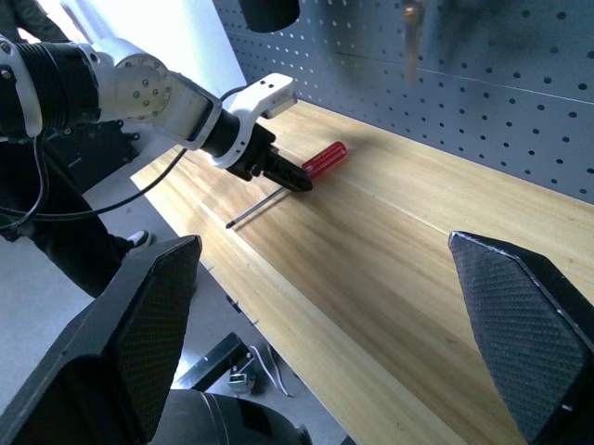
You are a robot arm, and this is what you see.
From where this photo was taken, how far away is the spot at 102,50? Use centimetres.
Maybe 27.3 cm.
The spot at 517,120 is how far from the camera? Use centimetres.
Looks like 33.8 cm.
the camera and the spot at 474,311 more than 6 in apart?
No
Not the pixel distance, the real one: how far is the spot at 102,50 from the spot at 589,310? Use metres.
About 0.321 m, straight-line.
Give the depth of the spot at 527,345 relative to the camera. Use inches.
Depth: 2.7 in.
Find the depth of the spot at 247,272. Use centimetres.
Roughly 38.7 cm.
